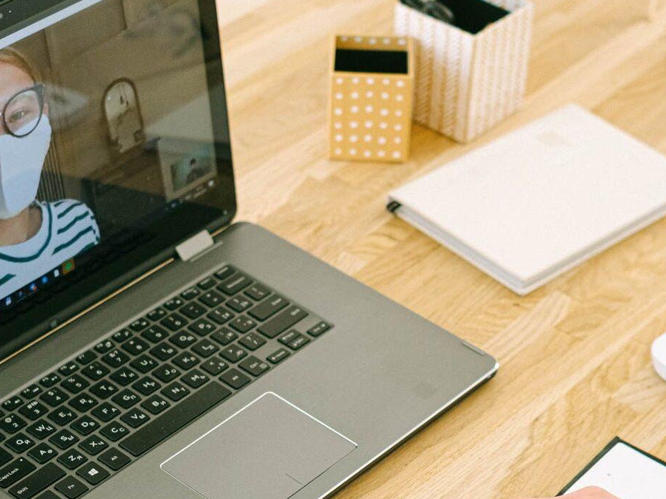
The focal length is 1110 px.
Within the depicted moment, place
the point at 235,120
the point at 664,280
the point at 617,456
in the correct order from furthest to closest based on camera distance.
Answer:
1. the point at 235,120
2. the point at 664,280
3. the point at 617,456

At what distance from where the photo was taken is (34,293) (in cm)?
101

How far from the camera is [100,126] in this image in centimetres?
99

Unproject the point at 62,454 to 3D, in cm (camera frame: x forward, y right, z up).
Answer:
(92, -23, -17)

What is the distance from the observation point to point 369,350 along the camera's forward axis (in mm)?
1043

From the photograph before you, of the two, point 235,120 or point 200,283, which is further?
point 235,120

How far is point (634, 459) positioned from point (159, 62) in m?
0.55

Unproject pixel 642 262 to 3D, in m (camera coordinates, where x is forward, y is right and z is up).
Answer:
(1.21, 0.33, -0.01)

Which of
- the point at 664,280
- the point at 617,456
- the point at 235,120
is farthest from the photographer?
the point at 235,120

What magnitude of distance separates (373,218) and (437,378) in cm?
28

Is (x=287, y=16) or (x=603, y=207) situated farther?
(x=287, y=16)

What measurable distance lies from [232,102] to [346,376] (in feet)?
1.74

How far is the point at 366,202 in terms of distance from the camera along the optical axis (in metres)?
1.27

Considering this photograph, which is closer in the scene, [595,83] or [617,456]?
[617,456]

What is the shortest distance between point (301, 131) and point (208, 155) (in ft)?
0.93

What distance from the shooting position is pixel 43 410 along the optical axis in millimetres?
950

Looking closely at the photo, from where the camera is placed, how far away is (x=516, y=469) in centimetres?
97

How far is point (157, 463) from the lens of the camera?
923 millimetres

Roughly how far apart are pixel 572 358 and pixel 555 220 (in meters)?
0.19

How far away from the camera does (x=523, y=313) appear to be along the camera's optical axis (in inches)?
44.7

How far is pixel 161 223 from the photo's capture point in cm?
110

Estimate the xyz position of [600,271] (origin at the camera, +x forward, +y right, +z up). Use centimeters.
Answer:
(119, 29, -2)

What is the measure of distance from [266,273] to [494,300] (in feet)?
0.78
